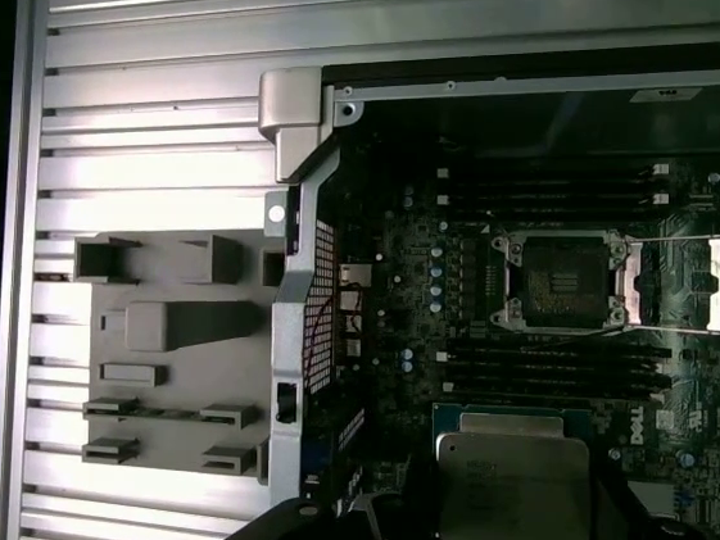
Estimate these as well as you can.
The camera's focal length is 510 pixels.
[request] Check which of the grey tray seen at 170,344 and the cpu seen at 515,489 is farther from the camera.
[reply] The grey tray is the farther one.
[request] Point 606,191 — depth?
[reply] Somewhere near 30.1 cm.
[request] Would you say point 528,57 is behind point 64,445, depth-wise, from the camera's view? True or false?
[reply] false
